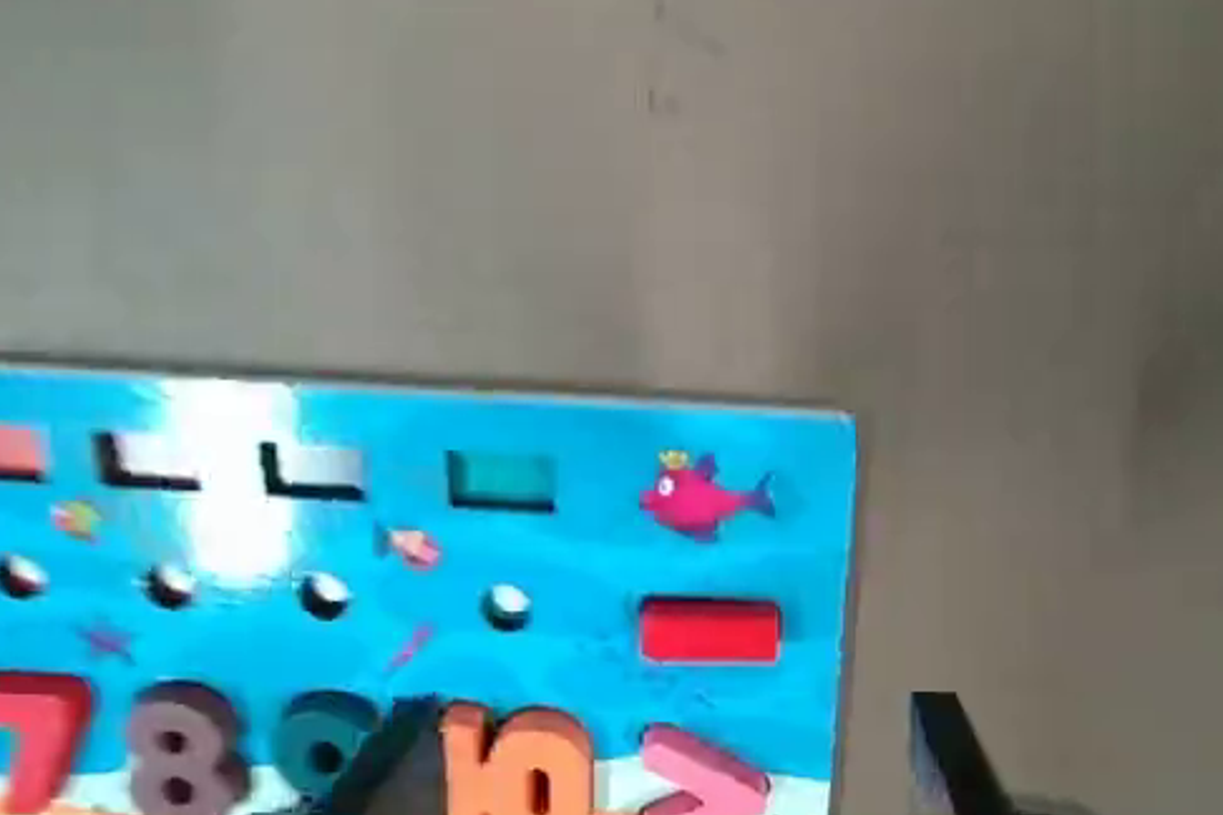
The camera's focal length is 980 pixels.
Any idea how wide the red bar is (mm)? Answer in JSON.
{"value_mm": 15}
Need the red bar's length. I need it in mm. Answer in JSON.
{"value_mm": 33}
